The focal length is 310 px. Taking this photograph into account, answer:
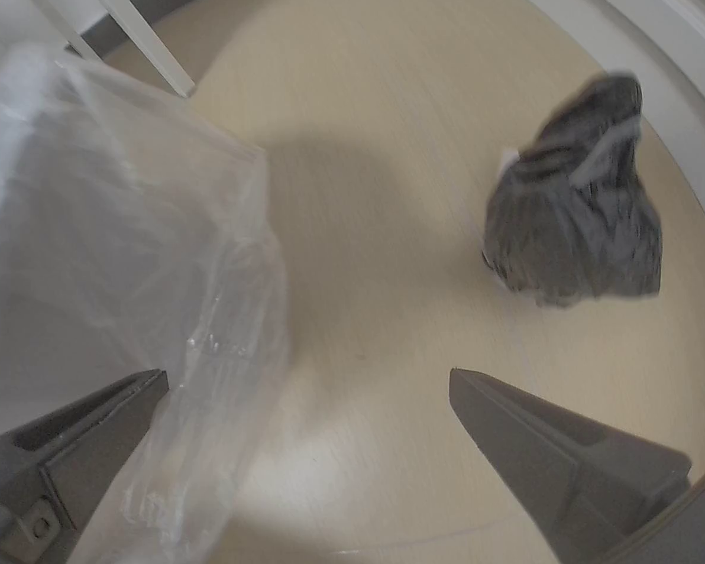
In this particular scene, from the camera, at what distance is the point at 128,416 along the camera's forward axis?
0.213ft

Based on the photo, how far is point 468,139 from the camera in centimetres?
28.3

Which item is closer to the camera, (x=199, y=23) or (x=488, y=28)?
(x=488, y=28)

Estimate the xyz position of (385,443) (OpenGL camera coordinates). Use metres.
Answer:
(0.028, -0.129, -0.239)

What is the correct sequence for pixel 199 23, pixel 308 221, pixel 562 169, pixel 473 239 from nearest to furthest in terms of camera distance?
pixel 562 169
pixel 473 239
pixel 308 221
pixel 199 23

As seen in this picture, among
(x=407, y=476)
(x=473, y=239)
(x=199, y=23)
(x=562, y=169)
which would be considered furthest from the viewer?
(x=199, y=23)

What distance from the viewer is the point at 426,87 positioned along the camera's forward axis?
30.5 centimetres

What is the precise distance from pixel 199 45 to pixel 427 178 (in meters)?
0.506

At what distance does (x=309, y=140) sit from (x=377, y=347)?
0.228 m

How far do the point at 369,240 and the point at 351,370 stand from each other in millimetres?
113

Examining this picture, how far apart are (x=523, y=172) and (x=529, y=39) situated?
0.327 metres

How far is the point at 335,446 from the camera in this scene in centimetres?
24.4

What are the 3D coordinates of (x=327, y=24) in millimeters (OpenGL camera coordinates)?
(-25, 386, -363)

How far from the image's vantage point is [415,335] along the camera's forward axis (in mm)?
254

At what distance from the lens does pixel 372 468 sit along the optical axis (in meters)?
0.235

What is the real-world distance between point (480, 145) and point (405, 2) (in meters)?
0.293

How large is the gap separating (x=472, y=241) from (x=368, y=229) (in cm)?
9.3

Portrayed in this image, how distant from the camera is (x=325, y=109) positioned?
1.054ft

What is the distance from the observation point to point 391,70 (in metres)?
0.319

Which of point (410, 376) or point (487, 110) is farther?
point (487, 110)

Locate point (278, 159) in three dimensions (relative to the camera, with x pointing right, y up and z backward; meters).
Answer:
(-0.081, 0.135, -0.316)

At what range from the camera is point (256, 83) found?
0.355 m

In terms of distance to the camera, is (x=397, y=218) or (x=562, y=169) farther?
(x=397, y=218)
